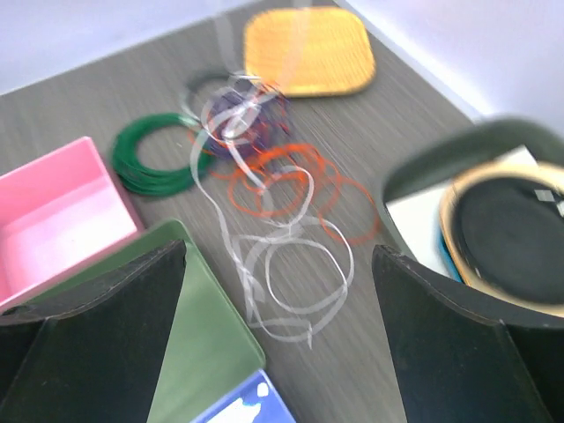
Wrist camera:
depth reading for the point at (x=399, y=102) ... 20.5 inches.
depth reading for the point at (x=351, y=143) ... 19.1 inches.
depth reading for the point at (x=119, y=276) ... 4.0 inches.
depth reading for the point at (x=124, y=113) ... 20.4 inches.
depth reading for the point at (x=495, y=50) ... 18.1 inches.
depth reading for the point at (x=79, y=220) ... 17.0 inches.
depth to the point at (x=33, y=321) ... 2.5 inches.
the point at (x=351, y=143) to the point at (x=79, y=220) dist ... 14.7 inches.
